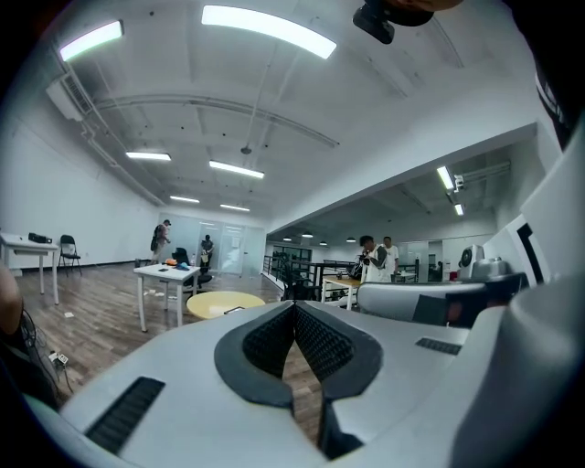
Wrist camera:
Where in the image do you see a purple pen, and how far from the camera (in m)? I can't tell, because I don't see any purple pen.
